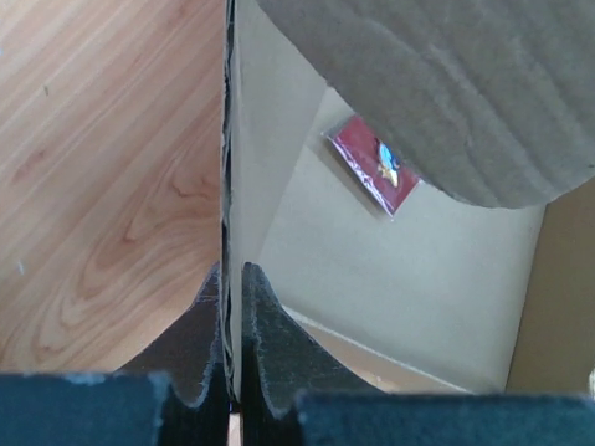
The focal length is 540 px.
(1) The point at (482, 257) or the point at (49, 339), farther from camera? Answer in JSON.
Solution: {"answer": "point at (482, 257)"}
(2) Which of the point at (148, 429) and the point at (121, 30) is at the front, depth-wise? Answer in JSON.
Solution: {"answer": "point at (148, 429)"}
(3) Guess how far the point at (157, 215) is from the lens. I need it in centimeters. Roughly is fine. Answer in JSON.
Solution: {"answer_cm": 30}
(4) How far does the point at (121, 30) sit from the point at (482, 257)? I need it in centimeters. Roughly is fine. Answer in JSON.
Solution: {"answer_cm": 27}
(5) Along the viewing direction, how far away is the point at (470, 225)? I need it in centimeters. Roughly is fine. Answer in JSON.
Solution: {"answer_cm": 36}
(6) Quick check: how far is the point at (576, 324) from the point at (49, 339)? I need it in centimeters. Roughly is fine. Answer in JSON.
Solution: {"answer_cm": 30}
